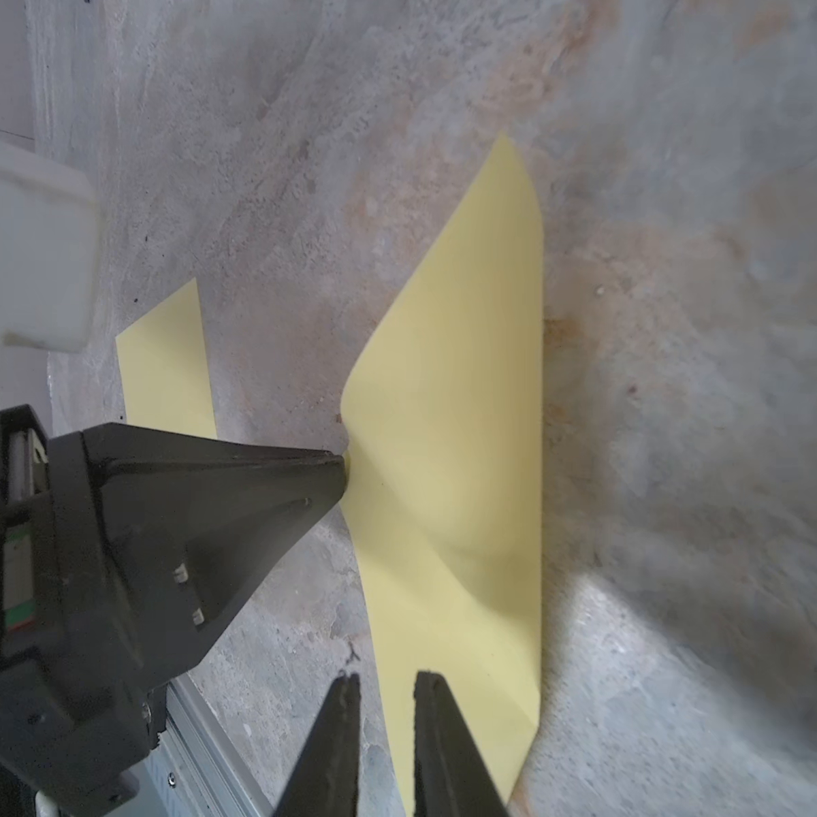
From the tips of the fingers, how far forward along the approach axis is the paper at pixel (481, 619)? roughly 3.9cm
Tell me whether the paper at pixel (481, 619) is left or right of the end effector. right
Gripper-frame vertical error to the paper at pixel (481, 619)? down by 2.2cm
